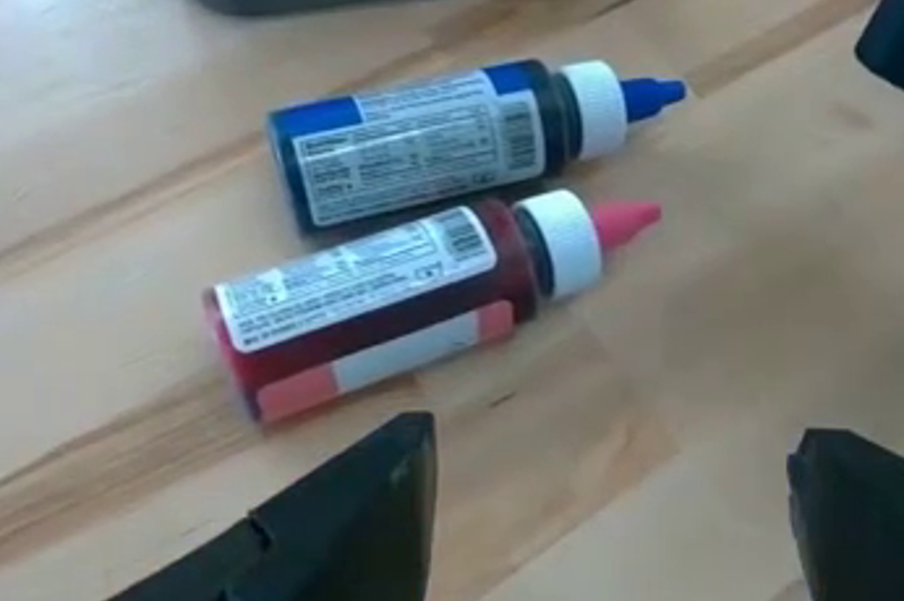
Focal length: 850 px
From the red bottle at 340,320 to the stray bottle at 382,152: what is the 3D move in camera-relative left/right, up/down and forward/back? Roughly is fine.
1 cm right, 4 cm up, 2 cm forward
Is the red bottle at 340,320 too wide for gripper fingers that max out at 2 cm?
yes
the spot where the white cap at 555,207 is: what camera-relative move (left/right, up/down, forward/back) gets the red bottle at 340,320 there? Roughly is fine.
5 cm right, 3 cm up, 3 cm forward
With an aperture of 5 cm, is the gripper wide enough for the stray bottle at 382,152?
yes
